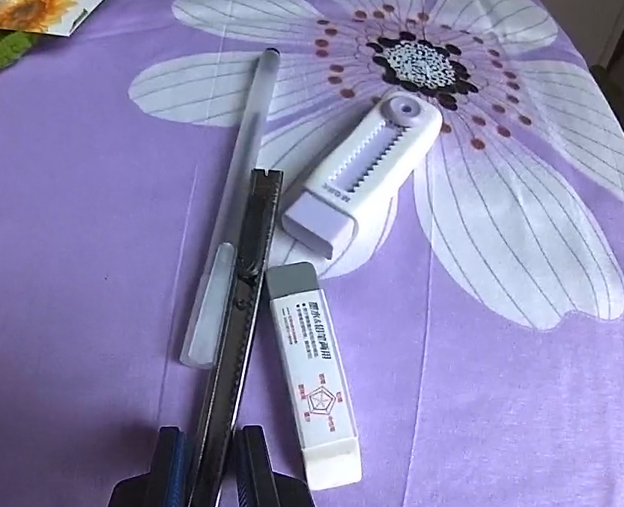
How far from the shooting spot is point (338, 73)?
20.0cm

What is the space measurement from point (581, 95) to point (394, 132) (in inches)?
5.05

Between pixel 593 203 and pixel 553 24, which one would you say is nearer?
pixel 593 203

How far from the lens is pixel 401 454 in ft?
0.40

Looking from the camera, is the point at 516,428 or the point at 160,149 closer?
the point at 516,428

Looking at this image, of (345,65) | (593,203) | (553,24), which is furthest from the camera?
(553,24)

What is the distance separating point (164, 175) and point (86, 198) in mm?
32

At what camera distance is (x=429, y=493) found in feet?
0.38

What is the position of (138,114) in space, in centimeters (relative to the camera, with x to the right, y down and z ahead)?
(-7.3, -6.4, 18.8)

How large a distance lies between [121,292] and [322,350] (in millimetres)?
70

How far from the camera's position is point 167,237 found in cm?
15.5

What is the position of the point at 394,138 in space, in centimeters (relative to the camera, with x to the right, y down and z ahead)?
(3.1, -4.1, 16.2)

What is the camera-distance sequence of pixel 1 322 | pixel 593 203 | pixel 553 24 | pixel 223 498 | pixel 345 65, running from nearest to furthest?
pixel 223 498
pixel 1 322
pixel 593 203
pixel 345 65
pixel 553 24

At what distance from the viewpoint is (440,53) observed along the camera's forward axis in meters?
0.21

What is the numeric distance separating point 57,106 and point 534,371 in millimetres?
231

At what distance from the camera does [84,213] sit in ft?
0.53

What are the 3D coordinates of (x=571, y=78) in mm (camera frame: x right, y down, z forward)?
(145, -98, 211)

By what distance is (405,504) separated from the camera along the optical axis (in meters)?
0.11

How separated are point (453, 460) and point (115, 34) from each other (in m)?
0.26

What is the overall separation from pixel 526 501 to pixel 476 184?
0.11m

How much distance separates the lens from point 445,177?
17.2 cm

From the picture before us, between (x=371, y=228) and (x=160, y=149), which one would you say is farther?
(x=160, y=149)

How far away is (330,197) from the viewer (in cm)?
14.7
